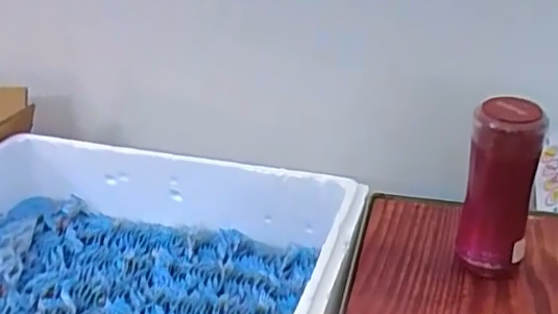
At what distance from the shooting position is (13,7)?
1.03 metres

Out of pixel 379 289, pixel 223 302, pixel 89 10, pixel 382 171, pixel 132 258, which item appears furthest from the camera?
pixel 382 171

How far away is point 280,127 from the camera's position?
1106 mm

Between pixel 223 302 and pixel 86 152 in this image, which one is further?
pixel 86 152

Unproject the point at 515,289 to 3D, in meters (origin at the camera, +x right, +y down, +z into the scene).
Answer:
(0.244, 0.136, 0.604)

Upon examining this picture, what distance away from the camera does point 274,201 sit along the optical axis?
82.3 cm

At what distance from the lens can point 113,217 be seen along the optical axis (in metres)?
0.94

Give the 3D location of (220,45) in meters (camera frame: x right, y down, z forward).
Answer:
(-0.072, -0.137, 0.736)

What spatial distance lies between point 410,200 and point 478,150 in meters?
0.19

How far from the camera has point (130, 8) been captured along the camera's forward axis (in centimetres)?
86.5

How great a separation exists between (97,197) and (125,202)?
0.05 meters

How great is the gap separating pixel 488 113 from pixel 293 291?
0.34 meters

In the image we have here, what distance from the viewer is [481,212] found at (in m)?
0.62

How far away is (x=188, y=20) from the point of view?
755mm

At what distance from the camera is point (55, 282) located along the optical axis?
2.595 feet

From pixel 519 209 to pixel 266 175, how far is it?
0.35m

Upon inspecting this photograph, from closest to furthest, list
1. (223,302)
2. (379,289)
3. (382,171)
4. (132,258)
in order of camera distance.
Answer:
(379,289) → (223,302) → (132,258) → (382,171)

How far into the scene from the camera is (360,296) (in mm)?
623

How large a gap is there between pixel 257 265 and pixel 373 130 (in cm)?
39.0

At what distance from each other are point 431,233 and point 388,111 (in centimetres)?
41.8

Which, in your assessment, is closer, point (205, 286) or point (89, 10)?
point (205, 286)

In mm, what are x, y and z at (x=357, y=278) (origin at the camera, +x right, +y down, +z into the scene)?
(87, 135, 657)
